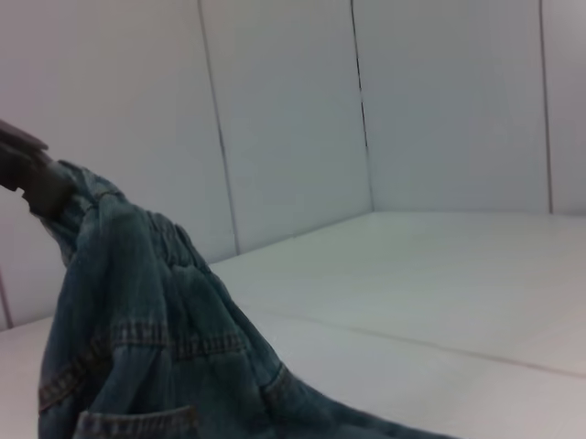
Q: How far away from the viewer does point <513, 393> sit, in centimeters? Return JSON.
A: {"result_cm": 40.3}
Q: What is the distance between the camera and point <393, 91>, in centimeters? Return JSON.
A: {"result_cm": 117.1}
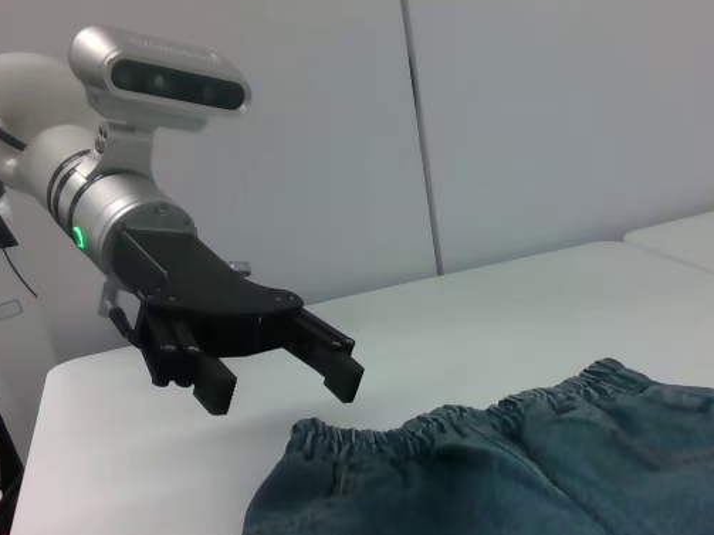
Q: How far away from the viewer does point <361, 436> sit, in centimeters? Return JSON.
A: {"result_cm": 51.7}
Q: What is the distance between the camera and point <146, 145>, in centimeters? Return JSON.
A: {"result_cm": 51.7}
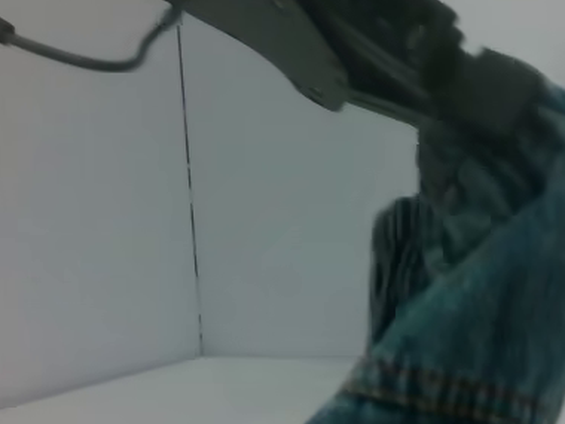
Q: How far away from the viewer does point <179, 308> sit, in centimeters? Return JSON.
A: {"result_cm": 135.8}
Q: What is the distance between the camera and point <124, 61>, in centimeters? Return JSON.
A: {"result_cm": 129.9}
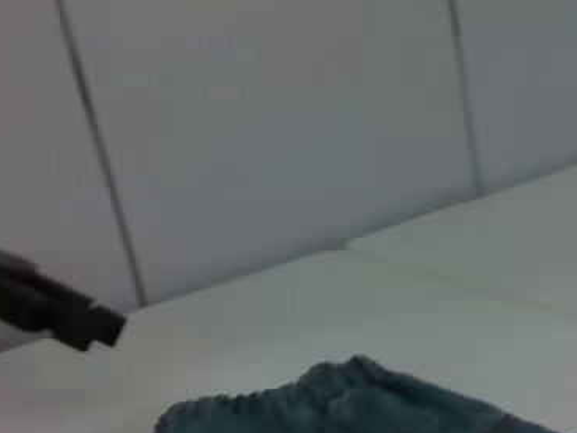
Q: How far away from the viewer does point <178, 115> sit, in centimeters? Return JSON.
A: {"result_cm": 88.1}
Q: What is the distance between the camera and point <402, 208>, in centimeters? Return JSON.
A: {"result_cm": 100.0}
